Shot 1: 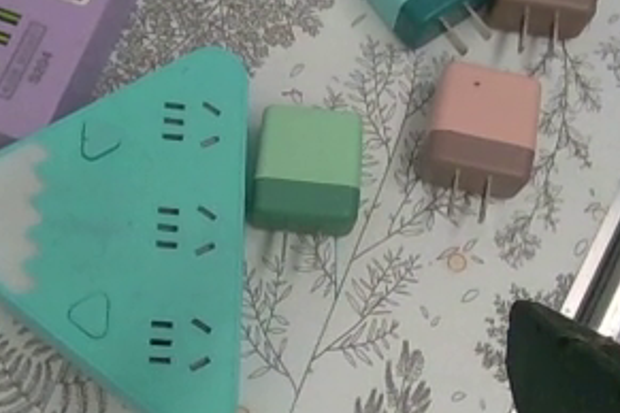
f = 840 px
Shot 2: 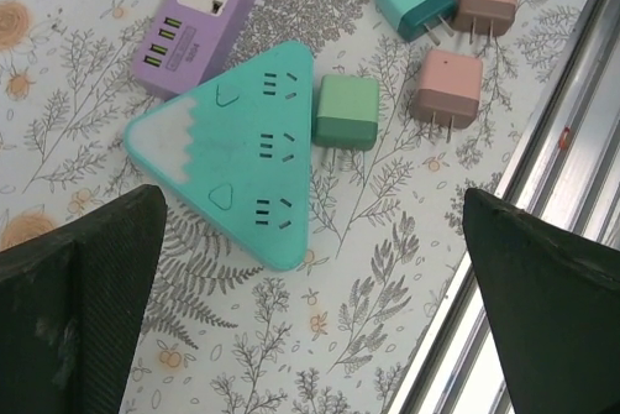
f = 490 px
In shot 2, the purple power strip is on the left.
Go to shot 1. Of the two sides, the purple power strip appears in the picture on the left.
